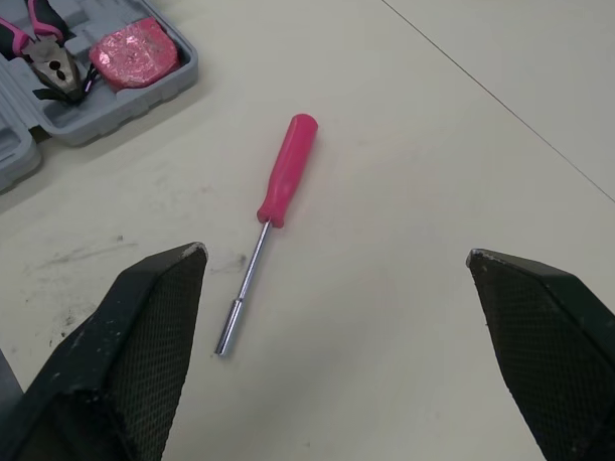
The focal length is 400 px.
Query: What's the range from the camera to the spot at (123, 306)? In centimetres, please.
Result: roughly 6.5 centimetres
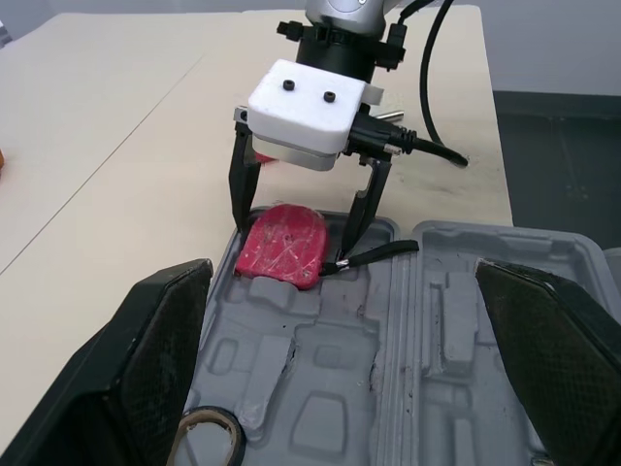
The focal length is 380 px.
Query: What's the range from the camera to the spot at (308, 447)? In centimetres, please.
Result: roughly 19.2 centimetres
